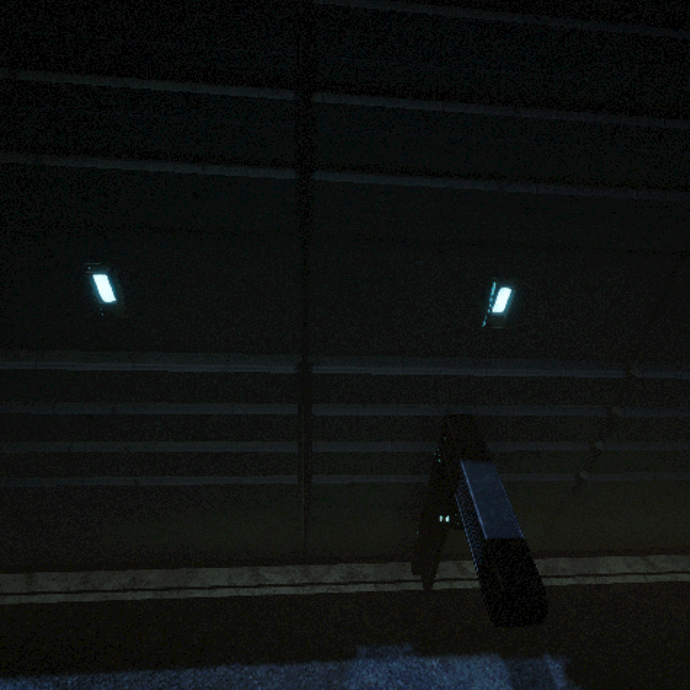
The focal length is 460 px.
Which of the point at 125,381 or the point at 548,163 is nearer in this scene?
the point at 548,163

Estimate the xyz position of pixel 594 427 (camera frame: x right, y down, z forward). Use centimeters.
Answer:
(499, 165, 900)

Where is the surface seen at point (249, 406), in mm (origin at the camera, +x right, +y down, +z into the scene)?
(-1721, 1113, 8501)

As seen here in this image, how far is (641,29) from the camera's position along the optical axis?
549 cm

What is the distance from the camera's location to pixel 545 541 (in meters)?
11.4

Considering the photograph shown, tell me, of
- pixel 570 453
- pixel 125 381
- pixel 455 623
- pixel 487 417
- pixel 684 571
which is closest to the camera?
pixel 125 381

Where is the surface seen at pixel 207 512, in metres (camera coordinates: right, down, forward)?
(-2.99, 3.66, 10.19)

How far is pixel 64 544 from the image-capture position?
10573 mm

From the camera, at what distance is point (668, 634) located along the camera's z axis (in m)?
10.1

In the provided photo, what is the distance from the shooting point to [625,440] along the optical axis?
30.3 ft

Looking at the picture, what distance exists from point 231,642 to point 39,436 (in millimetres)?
5669

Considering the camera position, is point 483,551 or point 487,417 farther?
point 487,417

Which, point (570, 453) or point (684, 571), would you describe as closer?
point (570, 453)

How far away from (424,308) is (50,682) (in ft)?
33.0

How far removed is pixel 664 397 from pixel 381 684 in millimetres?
7954

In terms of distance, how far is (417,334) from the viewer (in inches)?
311

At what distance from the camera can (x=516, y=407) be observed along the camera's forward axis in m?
8.80

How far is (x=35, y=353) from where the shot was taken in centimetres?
794

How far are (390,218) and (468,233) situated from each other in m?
1.18

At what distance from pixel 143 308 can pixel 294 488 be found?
4.65 m

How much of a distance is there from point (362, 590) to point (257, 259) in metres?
8.10

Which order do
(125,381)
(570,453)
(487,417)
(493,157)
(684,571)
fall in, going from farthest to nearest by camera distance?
(684,571) > (570,453) > (487,417) > (125,381) > (493,157)

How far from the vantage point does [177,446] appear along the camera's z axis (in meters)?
8.90
